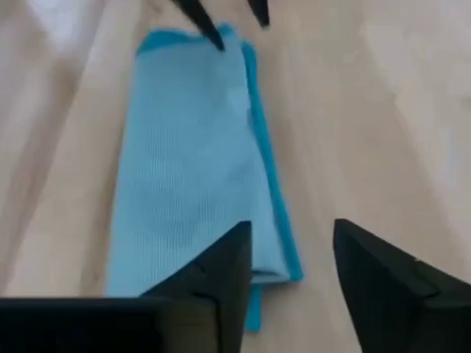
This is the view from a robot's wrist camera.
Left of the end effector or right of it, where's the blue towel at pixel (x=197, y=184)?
Left.
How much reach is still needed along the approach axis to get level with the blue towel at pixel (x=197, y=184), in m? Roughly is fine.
Roughly 0.07 metres.
